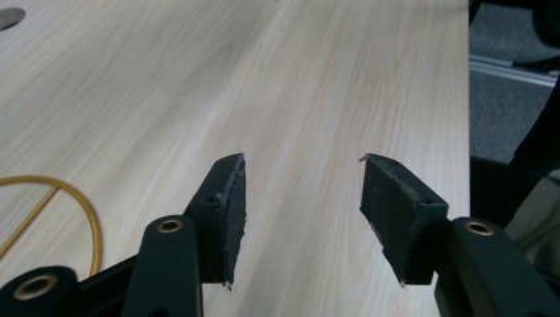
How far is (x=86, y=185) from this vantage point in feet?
0.72

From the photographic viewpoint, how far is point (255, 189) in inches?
8.53

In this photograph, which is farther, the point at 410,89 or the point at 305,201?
the point at 410,89

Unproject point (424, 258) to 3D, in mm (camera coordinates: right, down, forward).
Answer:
(38, 26, 75)

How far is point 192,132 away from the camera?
244 millimetres

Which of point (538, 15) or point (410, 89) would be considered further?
point (538, 15)

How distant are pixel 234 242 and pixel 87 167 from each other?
0.20 meters

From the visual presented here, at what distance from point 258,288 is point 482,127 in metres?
1.20

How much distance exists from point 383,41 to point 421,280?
0.28 metres

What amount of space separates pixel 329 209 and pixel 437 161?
0.10m

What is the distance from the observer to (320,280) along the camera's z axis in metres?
0.18

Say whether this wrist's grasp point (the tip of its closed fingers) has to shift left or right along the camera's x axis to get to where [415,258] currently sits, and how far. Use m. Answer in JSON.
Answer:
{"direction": "right", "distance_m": 0.026}

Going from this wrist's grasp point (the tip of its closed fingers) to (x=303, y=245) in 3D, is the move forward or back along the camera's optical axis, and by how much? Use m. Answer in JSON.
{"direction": "forward", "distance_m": 0.081}

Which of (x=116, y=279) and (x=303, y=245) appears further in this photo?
(x=303, y=245)

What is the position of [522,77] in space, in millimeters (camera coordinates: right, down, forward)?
(1021, -344, 1200)

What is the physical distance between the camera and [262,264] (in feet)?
0.62

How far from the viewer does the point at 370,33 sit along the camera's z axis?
1.015 feet

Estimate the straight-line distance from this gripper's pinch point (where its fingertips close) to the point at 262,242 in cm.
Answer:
9.9

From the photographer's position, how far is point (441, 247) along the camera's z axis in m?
0.07

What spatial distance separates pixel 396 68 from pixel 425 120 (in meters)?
0.07

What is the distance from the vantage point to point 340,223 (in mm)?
202

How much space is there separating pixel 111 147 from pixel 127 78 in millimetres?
82

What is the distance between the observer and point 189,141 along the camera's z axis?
0.24 metres

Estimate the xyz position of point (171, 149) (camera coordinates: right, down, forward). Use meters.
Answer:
(-0.090, -0.007, 0.236)

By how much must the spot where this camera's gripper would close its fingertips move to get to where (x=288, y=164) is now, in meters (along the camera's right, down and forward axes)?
(-0.003, -0.003, 0.114)

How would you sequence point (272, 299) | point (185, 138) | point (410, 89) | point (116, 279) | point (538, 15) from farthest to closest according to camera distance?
1. point (538, 15)
2. point (410, 89)
3. point (185, 138)
4. point (272, 299)
5. point (116, 279)

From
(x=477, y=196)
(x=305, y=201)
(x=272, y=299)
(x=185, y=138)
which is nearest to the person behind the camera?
(x=272, y=299)
